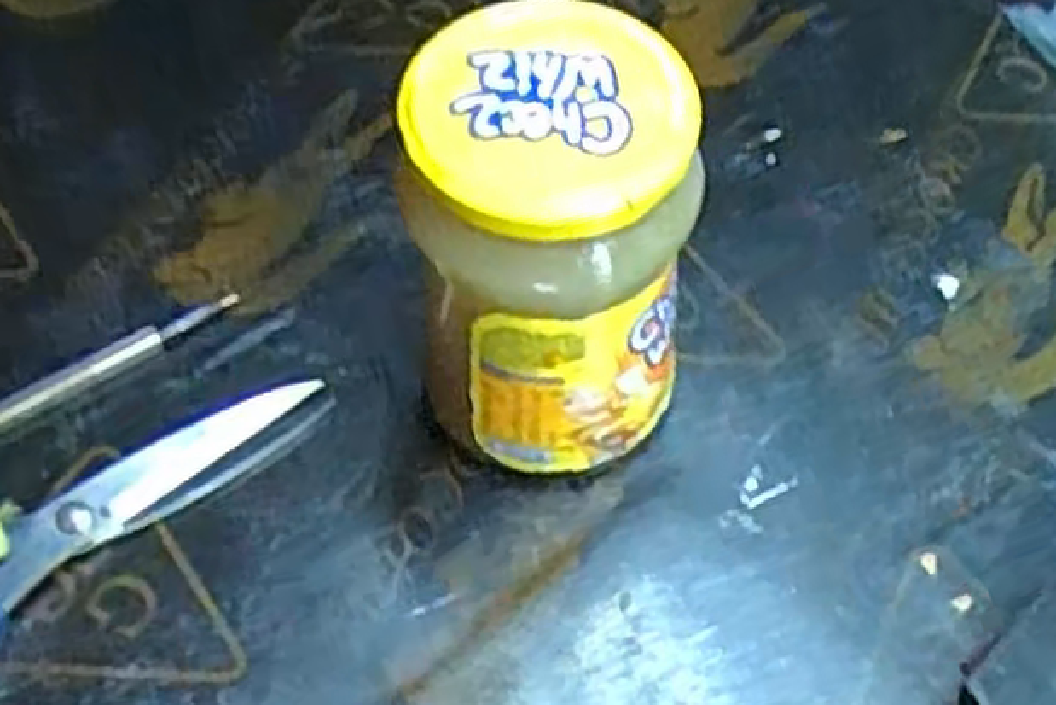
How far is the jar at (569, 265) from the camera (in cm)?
35.7
